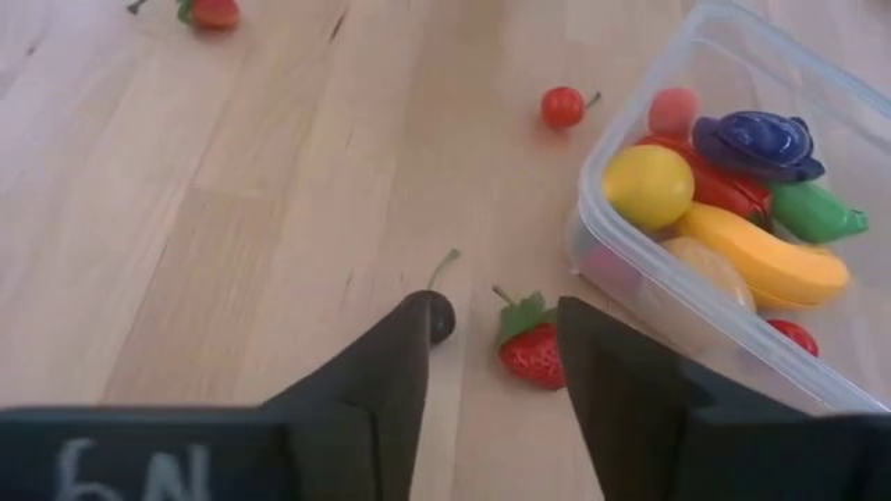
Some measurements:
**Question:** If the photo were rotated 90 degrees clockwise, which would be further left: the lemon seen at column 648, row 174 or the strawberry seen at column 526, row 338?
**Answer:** The strawberry

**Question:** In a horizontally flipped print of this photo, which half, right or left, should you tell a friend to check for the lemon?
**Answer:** Left

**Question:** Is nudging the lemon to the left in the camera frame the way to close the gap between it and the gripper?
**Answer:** Yes

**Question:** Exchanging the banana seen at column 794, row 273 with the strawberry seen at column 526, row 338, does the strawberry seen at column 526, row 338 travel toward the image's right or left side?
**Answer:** Right

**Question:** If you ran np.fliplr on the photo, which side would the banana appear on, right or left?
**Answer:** Left

